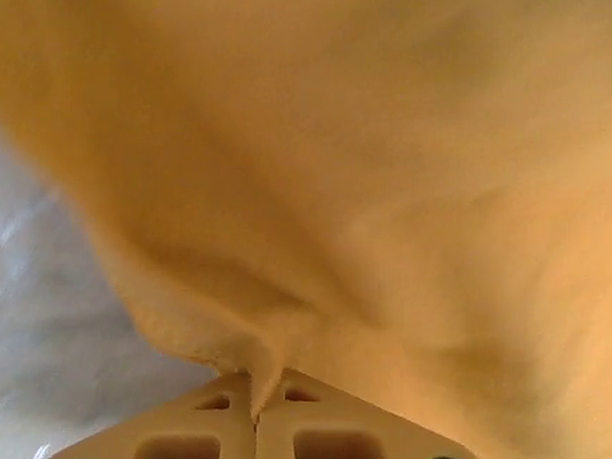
Is the surface at (385, 79) in excess of 60 millimetres from the lens? Reply YES or NO.

YES.

please estimate depth for the surface at (285, 200)
Measure in mm. Answer in a sentence.

I'd say 88 millimetres.

How far from the surface at (25, 291) is the surface at (385, 79), in mm? Tell me briefly.

About 66 millimetres apart.

